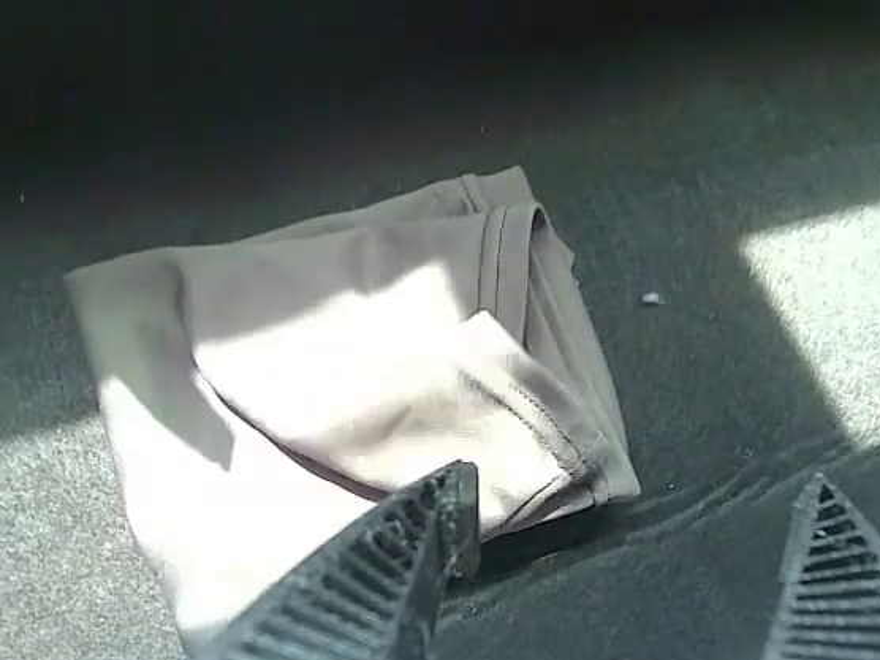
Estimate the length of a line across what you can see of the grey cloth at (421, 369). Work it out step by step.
True size ≈ 18.2 cm
Opposite edges: (117, 463), (587, 318)
Apparent size = √((587 - 117)² + (463 - 318)²) = 492 px
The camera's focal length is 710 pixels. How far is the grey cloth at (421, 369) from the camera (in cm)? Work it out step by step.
Depth = focal length · true size / apparent size = 710 · 18.2 / 492 = 26.3 cm
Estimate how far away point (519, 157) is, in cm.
32.2
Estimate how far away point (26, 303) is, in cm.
27.8
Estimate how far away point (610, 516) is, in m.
0.29
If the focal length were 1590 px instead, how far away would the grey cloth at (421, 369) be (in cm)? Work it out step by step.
Depth = focal length · true size / apparent size = 1590 · 18.2 / 492 = 58.8 cm
